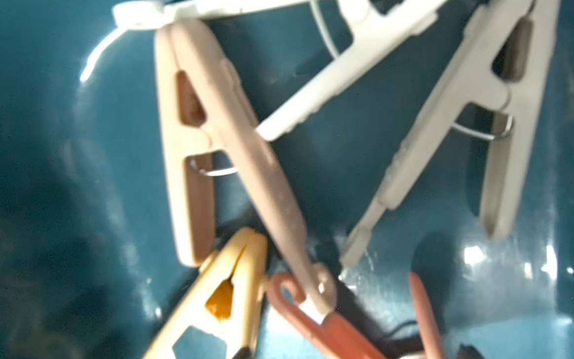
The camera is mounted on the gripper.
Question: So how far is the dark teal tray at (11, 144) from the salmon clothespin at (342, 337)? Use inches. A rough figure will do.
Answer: ~4 inches.

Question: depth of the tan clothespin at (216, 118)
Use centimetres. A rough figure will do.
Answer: ~8 centimetres.

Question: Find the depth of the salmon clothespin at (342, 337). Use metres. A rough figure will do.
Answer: ~0.10 metres.

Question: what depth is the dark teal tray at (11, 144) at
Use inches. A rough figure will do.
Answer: ~4 inches.

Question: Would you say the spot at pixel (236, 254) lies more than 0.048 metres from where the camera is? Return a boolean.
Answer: True

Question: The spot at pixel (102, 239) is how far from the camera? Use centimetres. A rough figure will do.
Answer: ~11 centimetres.

